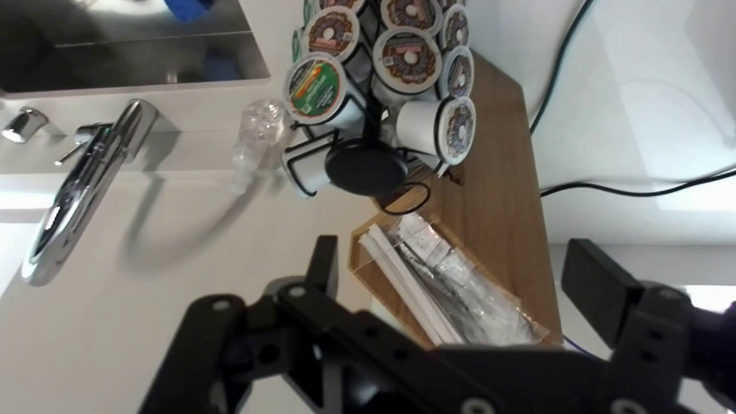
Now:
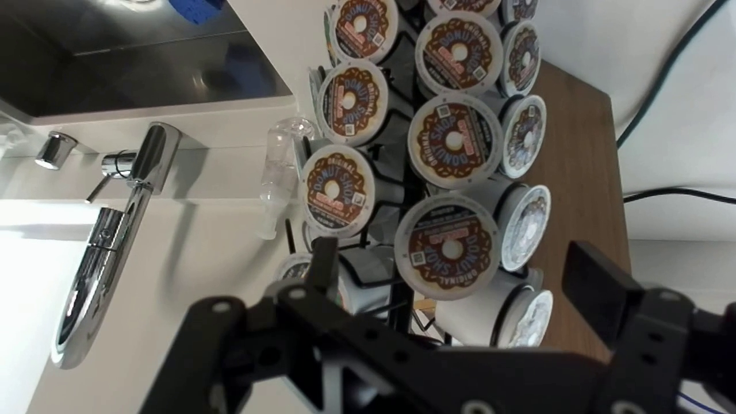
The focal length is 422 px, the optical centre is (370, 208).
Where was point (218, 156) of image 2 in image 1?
[189, 139]
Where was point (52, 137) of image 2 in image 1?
[23, 112]
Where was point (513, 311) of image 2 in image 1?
[450, 107]
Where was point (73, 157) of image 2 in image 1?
[38, 138]
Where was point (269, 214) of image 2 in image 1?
[240, 173]
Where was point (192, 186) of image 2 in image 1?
[162, 161]
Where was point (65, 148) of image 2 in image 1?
[34, 124]
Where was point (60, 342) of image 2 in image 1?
[34, 255]
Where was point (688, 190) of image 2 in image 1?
[590, 184]
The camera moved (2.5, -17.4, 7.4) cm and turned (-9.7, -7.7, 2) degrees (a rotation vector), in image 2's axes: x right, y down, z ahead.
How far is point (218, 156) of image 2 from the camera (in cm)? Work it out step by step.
In image 1: (189, 139)
Lens distortion: small
Without the rotation = (189, 139) rotated by (9.7, 7.7, -2) degrees = (244, 73)
Parallax in y = 73 - 156 = -83 px
Pixels from centre = 73 - 208 = -135 px
Depth = (focal length * move down - pixels from centre * move ahead) / parallax = (422 * (-17.4) - (-135) * 7.4) / (-83) = (-7342.8 - (-999)) / (-83) = -6343.8 / (-83) = 76.4 cm
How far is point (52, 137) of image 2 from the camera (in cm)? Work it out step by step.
In image 1: (23, 112)
Lens distortion: small
Without the rotation = (23, 112) rotated by (9.7, 7.7, -2) degrees = (91, 57)
Parallax in y = 57 - 137 = -80 px
Pixels from centre = 57 - 208 = -151 px
Depth = (focal length * move down - pixels from centre * move ahead) / parallax = (422 * (-17.4) - (-151) * 7.4) / (-80) = (-7342.8 - (-1117.4)) / (-80) = -6225.4 / (-80) = 77.8 cm
